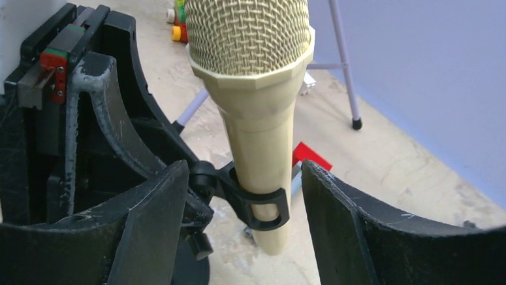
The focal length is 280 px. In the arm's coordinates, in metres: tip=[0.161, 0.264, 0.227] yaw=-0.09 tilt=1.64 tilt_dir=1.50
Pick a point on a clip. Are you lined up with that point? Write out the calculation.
Clip: at (260, 205)
Spot straight below the gripper: (242, 182)
Error right in the image ≈ 0.019 m
Error up in the image ≈ 0.003 m
Image right, in the arm's axes = (cos(yaw), sin(yaw)) = (cos(-0.09), sin(-0.09)) = (0.996, -0.090)
Image up, in the arm's axes = (-sin(yaw), cos(yaw)) = (0.090, 0.996)
Move = error right * image right + error up * image up = 0.019 * (0.996, -0.090) + 0.003 * (0.090, 0.996) = (0.019, 0.001) m
Target = tip + move = (0.161, 0.264) + (0.019, 0.001) = (0.180, 0.265) m
Distance to move = sqrt(0.019^2 + 0.001^2) = 0.019 m
Lined up (within 0.02 m)? 0.019 < 0.02, so yes
